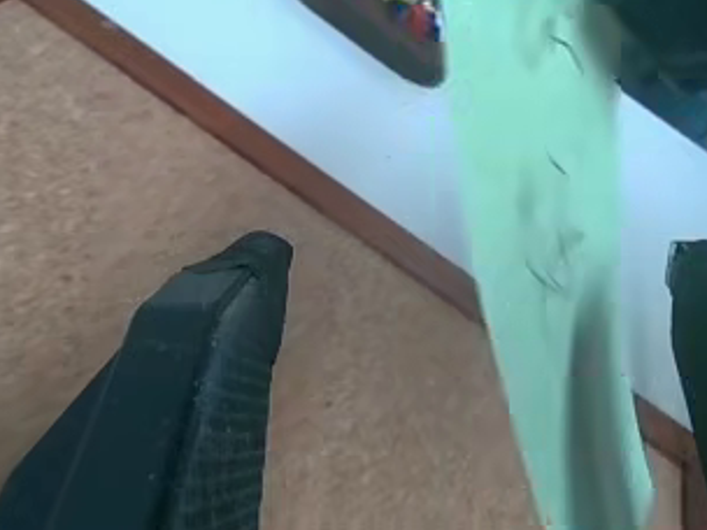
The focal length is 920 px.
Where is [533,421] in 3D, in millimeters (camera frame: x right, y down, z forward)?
(18, 16, 93)

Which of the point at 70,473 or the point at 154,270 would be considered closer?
the point at 70,473

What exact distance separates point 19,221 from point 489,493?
138 mm

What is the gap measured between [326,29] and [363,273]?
178 millimetres

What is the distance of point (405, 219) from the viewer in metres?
0.336

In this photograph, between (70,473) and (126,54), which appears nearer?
(70,473)

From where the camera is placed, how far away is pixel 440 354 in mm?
276

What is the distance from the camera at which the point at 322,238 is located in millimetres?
285

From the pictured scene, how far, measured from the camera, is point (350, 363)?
0.252 metres

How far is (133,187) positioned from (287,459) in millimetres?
89

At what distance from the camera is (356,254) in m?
0.288

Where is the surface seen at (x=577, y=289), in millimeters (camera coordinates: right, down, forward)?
(26, 3, 105)

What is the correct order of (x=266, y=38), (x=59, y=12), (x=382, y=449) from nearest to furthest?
(x=382, y=449) < (x=59, y=12) < (x=266, y=38)

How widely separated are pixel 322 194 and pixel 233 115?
4.1 centimetres

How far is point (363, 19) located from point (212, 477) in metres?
0.368

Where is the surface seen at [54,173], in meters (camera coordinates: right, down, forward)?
(-0.078, -0.024, 0.242)

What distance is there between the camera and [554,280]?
0.331 feet

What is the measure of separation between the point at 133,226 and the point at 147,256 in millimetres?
11

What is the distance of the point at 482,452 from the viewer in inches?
10.02

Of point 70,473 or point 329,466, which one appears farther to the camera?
point 329,466

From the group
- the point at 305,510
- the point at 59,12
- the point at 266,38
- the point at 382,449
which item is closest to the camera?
the point at 305,510

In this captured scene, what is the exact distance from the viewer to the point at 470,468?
0.248 metres

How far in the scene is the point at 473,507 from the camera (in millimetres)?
238
